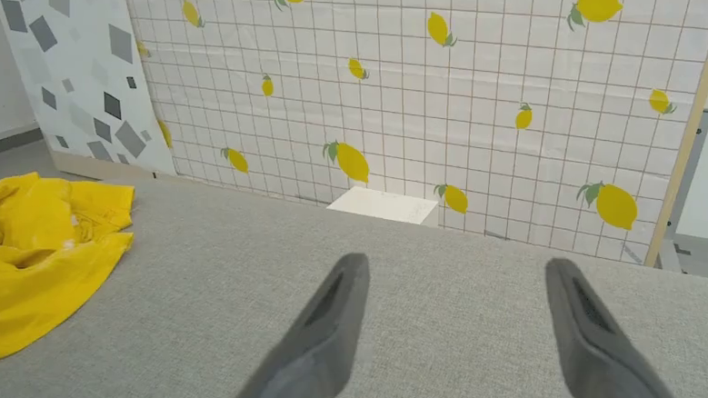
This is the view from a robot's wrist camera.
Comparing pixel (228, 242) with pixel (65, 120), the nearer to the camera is pixel (228, 242).
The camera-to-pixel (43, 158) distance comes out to one thousand seven hundred ninety-two millimetres.
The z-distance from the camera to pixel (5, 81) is one thousand eight hundred sixty-four millimetres.
